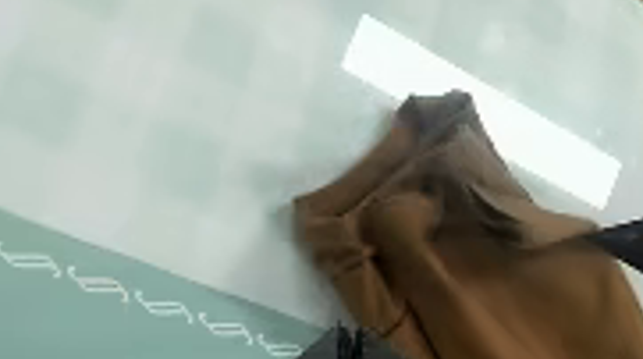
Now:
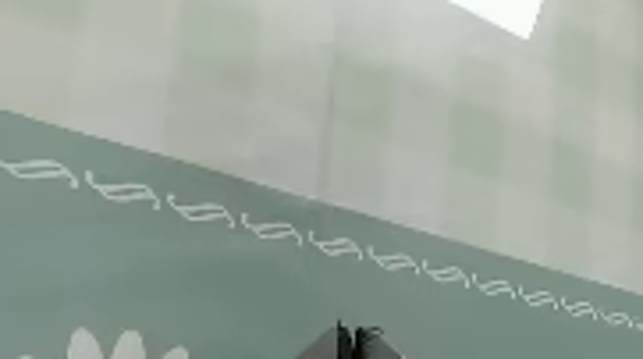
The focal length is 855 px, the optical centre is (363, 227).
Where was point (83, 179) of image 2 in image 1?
[200, 320]
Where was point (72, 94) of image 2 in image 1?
[199, 256]
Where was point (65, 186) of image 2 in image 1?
[186, 324]
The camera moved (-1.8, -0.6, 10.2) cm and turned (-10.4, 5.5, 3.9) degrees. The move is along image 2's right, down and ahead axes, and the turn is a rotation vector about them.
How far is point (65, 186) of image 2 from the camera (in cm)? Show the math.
Same point in image 1: (186, 324)
Lens distortion: small
Without the rotation = (186, 324) rotated by (10.4, -5.5, -3.9) degrees = (101, 184)
Parallax in x = 101 - 65 = 36 px
Pixels from centre = 101 - 363 = -262 px
Depth = (focal length × move right - pixels from centre × move ahead) / parallax = (855 × (-1.8) - (-262) × 10.2) / 36 = (-1539 - (-2672.4)) / 36 = 1133.4 / 36 = 31.5 cm
